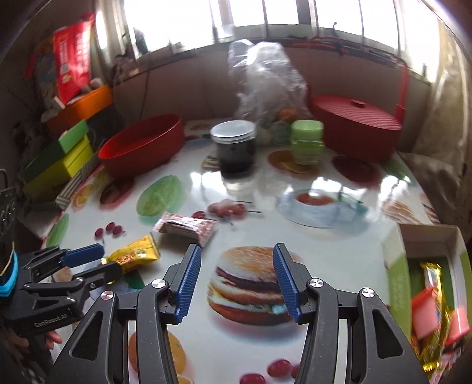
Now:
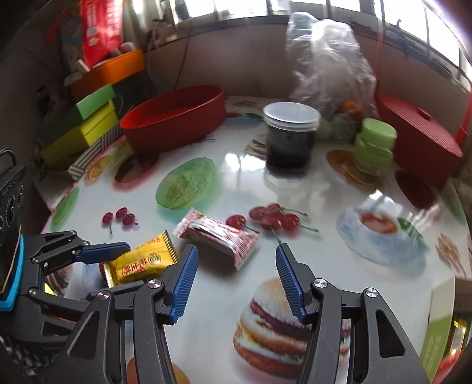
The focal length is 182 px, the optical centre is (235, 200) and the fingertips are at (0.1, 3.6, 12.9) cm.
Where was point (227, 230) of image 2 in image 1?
[191, 220]
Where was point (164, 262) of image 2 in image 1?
[149, 255]
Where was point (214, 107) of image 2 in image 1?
[175, 133]
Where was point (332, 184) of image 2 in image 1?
[273, 178]
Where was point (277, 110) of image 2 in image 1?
[221, 129]
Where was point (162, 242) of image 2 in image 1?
[147, 241]
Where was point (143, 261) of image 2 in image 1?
[133, 254]
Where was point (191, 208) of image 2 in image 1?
[165, 212]
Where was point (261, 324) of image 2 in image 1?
[226, 283]
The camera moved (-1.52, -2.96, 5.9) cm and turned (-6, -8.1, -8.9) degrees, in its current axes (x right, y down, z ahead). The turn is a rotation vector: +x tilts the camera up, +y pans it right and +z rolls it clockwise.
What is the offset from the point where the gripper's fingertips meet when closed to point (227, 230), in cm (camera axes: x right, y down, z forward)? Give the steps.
Same point in image 1: (191, 220)
Lens distortion: small
Without the rotation = (191, 220) rotated by (6, 8.1, 8.9) degrees = (217, 196)
Shift in y = 196 - 230 = -34 px
Pixels from centre = 196 - 200 = -4 px
Depth = (focal length · move down - pixels from centre · move ahead) / shift = (182 · (-2.96) - (-4) · 5.9) / (-34) = (-538.72 - (-23.6)) / (-34) = -515.12 / (-34) = 15.2 cm
Right of the camera = (x - centre x) · depth / focal length = (227 - 235) · 15.2 / 182 = -0.7 cm
Down from the camera = (y - centre y) · depth / focal length = (230 - 200) · 15.2 / 182 = 2.5 cm
From the fingertips = (right, down, depth) - fingertips = (-0.7, 2.5, 15.2) - (0.1, 3.6, 12.9) = (-0.8, -1.1, 2.3) cm
If I closed now, would that point be between the fingertips? no
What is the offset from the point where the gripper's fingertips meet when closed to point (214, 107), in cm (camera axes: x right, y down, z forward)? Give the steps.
Same point in image 1: (175, 133)
Lens distortion: too large to triangulate
Estimated depth ≈ 27.3 cm
Right of the camera ≈ -3.4 cm
Down from the camera ≈ -15.5 cm
From the fingertips = (right, down, depth) - fingertips = (-3.4, -15.5, 27.3) - (0.1, 3.6, 12.9) = (-3.5, -19.1, 14.4) cm
If I closed now, would that point be between the fingertips? no
